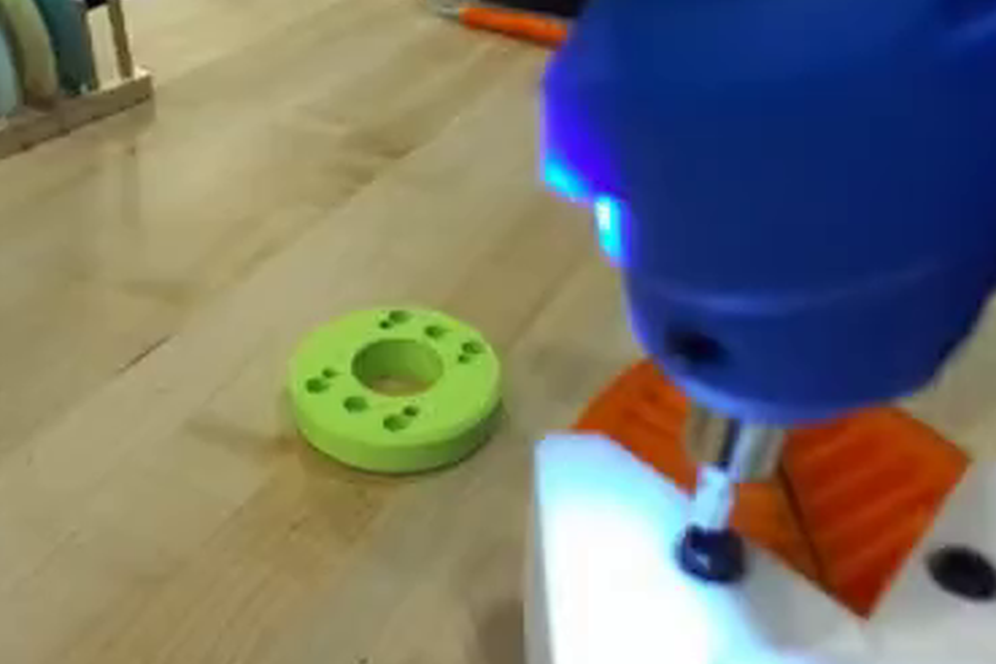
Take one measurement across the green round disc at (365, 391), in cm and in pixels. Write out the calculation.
True size: about 8.3 cm
Opposite edges: (290, 391), (498, 391)
Apparent size = 498 - 290 = 208 px
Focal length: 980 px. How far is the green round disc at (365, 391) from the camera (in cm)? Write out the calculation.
Distance = focal length * true size / apparent size = 980 * 8.3 / 208 = 39.1 cm
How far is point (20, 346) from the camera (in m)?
0.433
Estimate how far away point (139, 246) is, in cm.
50.2
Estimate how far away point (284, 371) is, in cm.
43.2
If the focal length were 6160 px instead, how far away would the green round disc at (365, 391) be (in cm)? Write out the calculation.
Distance = focal length * true size / apparent size = 6160 * 8.3 / 208 = 245.8 cm
